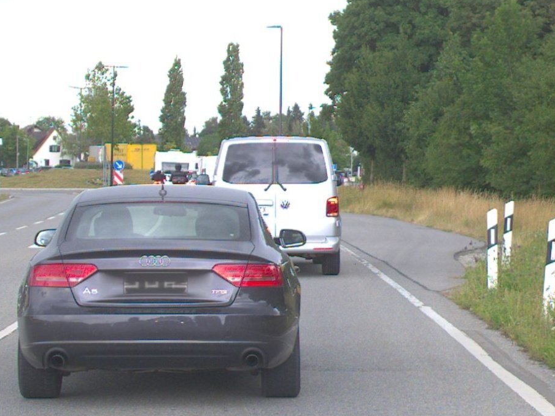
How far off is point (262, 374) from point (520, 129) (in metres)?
60.0

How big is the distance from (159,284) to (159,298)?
141 millimetres

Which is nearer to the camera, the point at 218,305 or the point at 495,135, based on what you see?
the point at 218,305

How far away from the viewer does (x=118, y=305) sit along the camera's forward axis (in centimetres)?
1275

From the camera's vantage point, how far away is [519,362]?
658 inches

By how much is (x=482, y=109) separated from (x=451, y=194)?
253 inches

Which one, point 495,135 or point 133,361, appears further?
point 495,135

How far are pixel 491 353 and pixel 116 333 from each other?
5.45m

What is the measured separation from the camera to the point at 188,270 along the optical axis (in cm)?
1272

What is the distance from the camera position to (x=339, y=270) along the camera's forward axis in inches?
1199

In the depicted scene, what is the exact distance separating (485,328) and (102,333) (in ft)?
25.8

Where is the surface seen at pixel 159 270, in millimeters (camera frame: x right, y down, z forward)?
(-708, 374, 12739)

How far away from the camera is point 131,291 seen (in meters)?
12.8

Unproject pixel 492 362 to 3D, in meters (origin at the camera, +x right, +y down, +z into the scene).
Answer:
(1.70, 1.22, 16.63)

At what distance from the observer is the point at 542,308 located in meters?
20.7

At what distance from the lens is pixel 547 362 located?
1671 cm

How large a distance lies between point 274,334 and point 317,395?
3.59ft

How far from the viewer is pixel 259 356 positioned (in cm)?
1273

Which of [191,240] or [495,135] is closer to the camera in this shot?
[191,240]

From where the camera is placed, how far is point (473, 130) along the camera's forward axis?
7670 cm

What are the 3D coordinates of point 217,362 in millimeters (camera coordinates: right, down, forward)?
(-361, 924, 12676)
